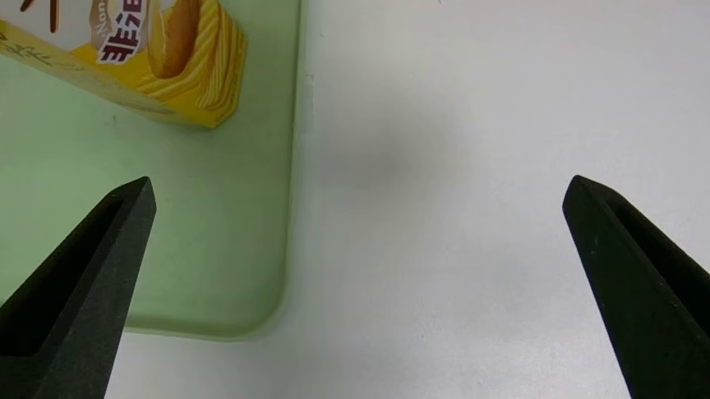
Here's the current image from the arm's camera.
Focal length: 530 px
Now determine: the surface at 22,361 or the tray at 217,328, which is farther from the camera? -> The tray at 217,328, I'd say.
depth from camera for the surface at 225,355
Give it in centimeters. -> 28.0 cm, roughly.
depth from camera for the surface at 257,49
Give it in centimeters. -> Maybe 28.6 cm.
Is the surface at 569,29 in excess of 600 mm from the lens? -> no
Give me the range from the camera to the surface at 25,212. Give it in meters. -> About 0.295 m from the camera.
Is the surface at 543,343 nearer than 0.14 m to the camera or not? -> no
